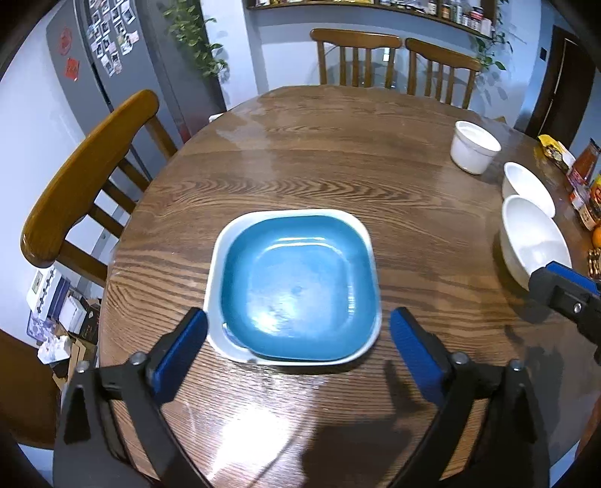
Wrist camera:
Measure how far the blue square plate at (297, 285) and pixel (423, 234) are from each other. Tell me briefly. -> Just about 5.9 inches.
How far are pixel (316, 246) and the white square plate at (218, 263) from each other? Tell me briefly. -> Around 3.6 inches, point to point.
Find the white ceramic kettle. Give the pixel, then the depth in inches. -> This photo doesn't show any white ceramic kettle.
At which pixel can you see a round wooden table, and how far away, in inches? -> (338, 158), 12.1 inches
